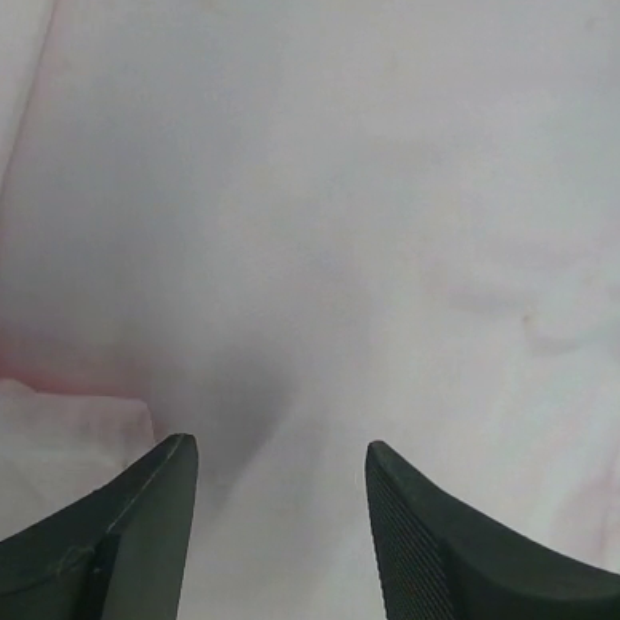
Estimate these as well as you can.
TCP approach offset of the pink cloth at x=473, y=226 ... 6.1 cm
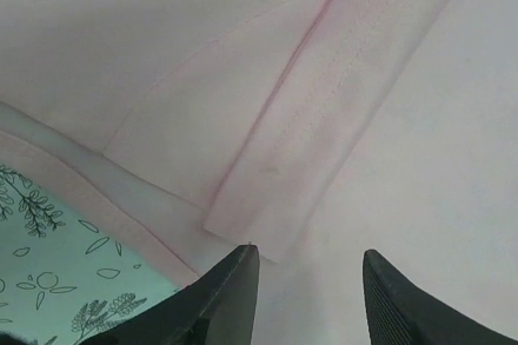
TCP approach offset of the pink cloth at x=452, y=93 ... 9.0 cm
